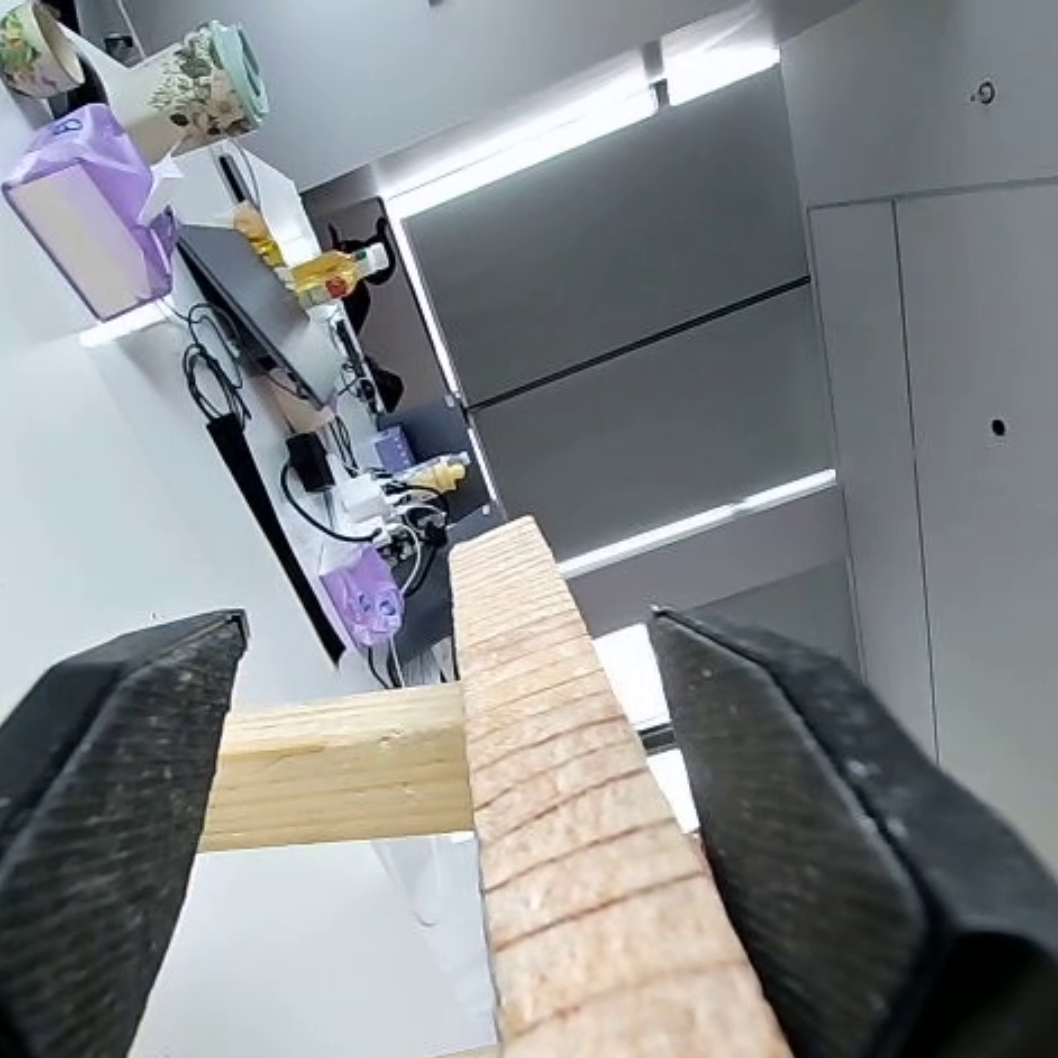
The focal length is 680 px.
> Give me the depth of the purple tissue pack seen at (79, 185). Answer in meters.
0.435 m
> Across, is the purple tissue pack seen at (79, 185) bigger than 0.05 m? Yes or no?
Yes
